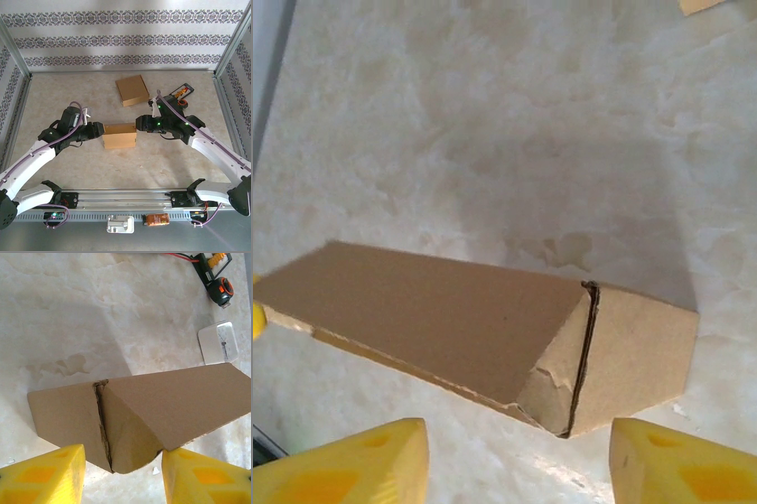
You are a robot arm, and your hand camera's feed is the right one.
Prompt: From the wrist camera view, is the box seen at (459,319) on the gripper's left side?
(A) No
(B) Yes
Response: B

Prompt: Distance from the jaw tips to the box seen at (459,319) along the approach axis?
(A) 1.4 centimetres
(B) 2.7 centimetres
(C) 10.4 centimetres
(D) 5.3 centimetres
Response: D

